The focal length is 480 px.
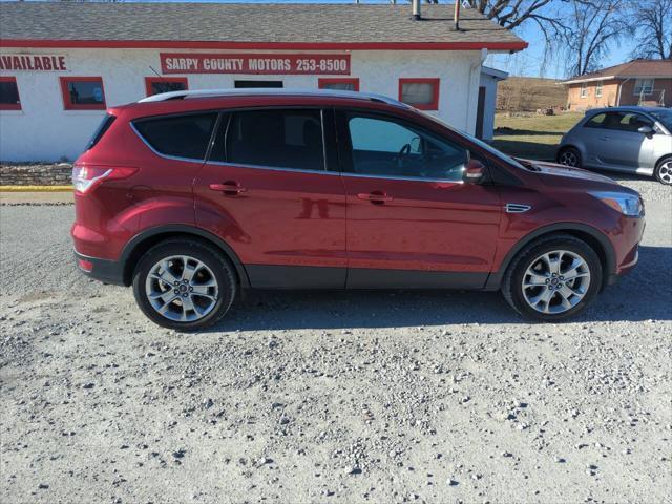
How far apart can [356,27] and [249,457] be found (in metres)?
11.6

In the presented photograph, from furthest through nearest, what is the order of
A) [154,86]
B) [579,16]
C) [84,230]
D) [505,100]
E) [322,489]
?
[505,100] → [579,16] → [154,86] → [84,230] → [322,489]

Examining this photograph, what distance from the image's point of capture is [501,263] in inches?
152

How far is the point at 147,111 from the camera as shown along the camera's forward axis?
3.69 metres

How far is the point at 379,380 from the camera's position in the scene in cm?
318

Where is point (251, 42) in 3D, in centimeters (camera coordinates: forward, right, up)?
(1070, -187, 464)

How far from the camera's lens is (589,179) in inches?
162

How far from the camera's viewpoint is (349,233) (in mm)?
3729

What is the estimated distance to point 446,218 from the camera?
12.2 feet

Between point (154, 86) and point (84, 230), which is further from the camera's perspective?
point (154, 86)

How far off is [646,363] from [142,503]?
10.8ft

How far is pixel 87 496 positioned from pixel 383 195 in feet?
8.50

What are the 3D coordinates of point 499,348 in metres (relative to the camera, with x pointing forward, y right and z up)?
(3.59, 1.21, -0.71)

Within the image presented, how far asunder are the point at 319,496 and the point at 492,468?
88cm

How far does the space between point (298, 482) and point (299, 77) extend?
34.1 ft

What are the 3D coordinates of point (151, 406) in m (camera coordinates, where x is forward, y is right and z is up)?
(2.92, -1.11, -0.94)

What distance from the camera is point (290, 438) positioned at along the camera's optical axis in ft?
8.71

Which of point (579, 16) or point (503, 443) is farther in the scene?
point (579, 16)

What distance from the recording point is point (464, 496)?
226 cm

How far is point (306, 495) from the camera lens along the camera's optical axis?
2271 millimetres

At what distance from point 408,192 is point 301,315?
54.6 inches

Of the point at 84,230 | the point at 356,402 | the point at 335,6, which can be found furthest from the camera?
the point at 335,6

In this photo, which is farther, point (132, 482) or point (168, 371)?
point (168, 371)
